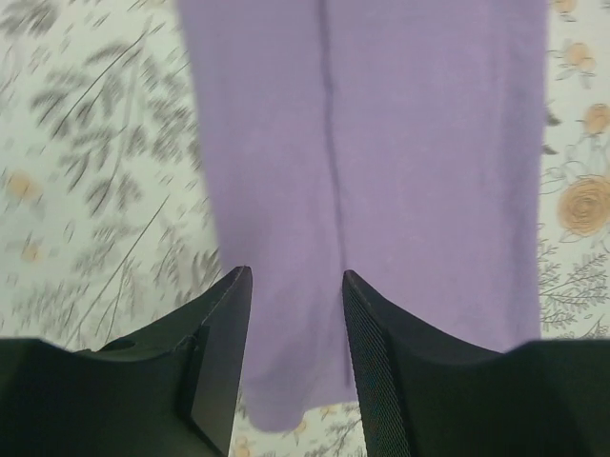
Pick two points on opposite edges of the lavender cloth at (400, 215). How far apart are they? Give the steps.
Actual size ≈ 21.4 cm
Edge pixels: (214, 215), (536, 215)
Size in the image = 536 − 214 = 322 px
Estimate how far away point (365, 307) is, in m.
0.102
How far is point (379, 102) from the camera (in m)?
0.226
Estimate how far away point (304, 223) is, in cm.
23.9
